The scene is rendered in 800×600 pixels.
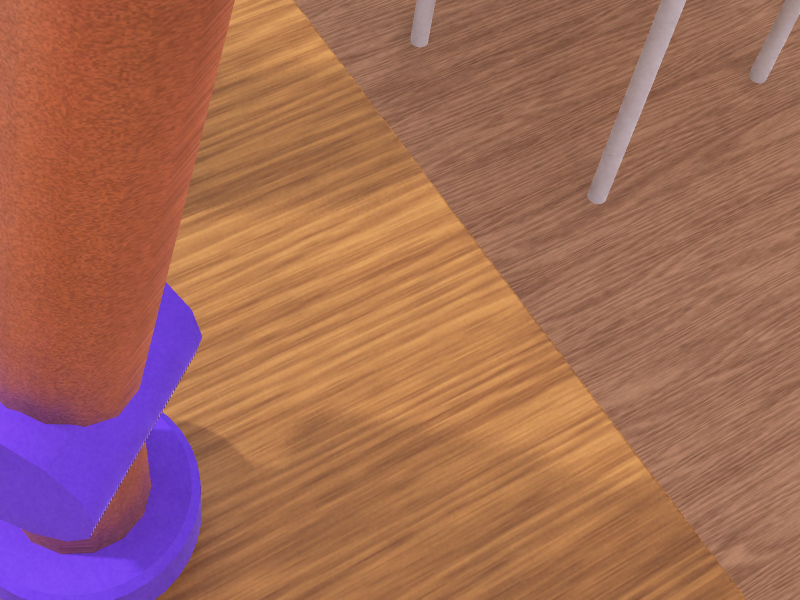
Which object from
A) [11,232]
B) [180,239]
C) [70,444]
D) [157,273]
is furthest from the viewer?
[180,239]

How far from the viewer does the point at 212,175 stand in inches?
29.61

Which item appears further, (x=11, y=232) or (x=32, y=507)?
(x=32, y=507)

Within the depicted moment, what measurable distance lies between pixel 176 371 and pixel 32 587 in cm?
13.3

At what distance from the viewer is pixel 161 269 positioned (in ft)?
1.347

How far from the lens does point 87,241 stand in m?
0.362

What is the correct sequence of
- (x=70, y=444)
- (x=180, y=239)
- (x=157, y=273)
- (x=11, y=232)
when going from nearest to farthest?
(x=11, y=232) → (x=157, y=273) → (x=70, y=444) → (x=180, y=239)

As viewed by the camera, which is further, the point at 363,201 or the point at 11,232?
the point at 363,201

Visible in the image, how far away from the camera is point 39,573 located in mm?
581

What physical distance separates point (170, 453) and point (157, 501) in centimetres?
2.5

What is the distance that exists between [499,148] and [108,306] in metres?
1.558

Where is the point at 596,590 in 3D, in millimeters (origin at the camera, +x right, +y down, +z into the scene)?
(97, 143, 643)

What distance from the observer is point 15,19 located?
0.286m

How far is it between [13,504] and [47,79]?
0.844ft

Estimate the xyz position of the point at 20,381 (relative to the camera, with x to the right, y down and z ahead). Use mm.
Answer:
(-130, 28, 447)

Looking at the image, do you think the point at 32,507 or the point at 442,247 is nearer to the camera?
the point at 32,507

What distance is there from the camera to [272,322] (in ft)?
2.310

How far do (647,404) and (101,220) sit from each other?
4.701 feet

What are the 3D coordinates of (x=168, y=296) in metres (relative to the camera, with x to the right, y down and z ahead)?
(-0.091, -0.001, 0.516)

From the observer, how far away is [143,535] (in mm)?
596

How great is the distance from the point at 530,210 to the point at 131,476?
1360 mm

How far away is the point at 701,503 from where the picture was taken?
165.0cm

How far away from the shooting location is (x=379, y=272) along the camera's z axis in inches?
28.70
